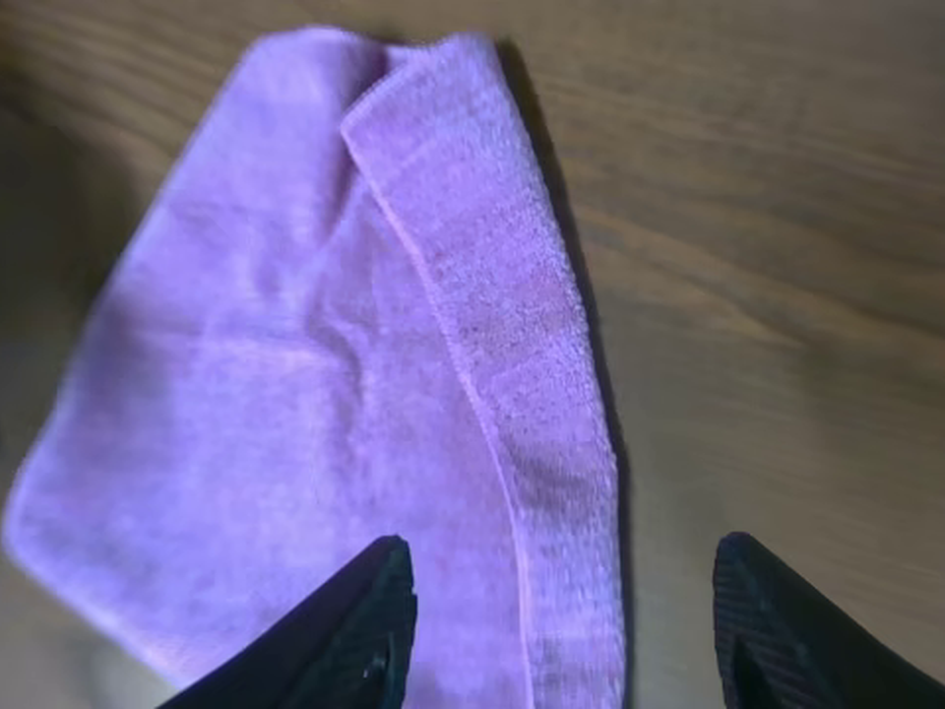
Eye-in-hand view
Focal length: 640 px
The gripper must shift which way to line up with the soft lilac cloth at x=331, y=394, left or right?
left
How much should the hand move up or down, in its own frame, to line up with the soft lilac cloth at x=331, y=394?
6.2 cm down
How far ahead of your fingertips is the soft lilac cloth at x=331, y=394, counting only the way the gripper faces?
~17.5 cm
